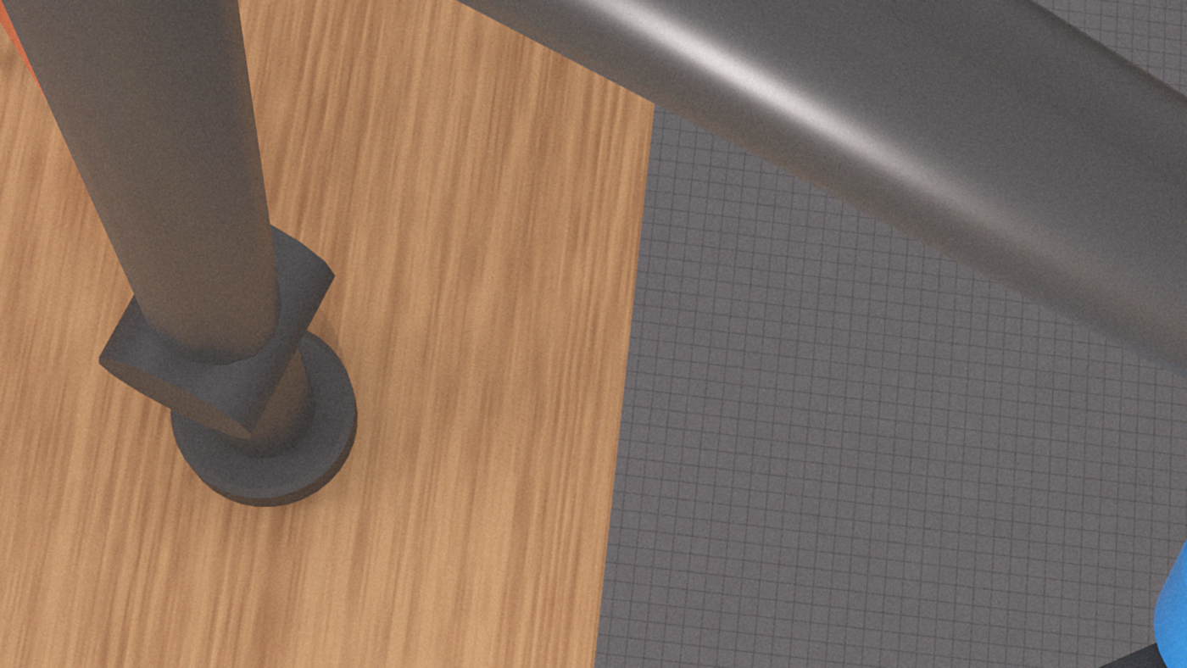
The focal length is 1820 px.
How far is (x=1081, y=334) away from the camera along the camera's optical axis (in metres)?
1.764

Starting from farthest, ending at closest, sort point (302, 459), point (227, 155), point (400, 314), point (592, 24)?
point (400, 314) > point (302, 459) > point (227, 155) > point (592, 24)

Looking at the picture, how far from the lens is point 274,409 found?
84.1 cm

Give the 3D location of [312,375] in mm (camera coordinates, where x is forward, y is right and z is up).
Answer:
(936, -144, -21)

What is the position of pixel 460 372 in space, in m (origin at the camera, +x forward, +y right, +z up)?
(0.978, -0.071, -0.021)

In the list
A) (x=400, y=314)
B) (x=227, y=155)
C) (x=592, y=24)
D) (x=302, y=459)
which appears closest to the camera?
(x=592, y=24)

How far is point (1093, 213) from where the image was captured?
36.7cm

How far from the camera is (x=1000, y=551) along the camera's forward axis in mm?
1703

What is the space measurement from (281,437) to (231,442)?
0.024 m

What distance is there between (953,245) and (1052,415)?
4.641ft

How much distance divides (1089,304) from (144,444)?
2.184 feet

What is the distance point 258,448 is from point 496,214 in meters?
0.194

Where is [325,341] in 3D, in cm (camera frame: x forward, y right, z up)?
(97.7, -14.4, -0.4)

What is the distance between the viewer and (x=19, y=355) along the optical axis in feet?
3.165

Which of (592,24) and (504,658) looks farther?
(504,658)

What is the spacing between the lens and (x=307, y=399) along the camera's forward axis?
0.895 m

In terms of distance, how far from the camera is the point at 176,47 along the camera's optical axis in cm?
42.4

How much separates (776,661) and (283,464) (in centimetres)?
84.0

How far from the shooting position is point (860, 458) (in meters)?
1.718

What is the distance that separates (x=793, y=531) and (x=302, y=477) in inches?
33.43

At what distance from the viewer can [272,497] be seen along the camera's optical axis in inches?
36.33

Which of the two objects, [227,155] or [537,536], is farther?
[537,536]
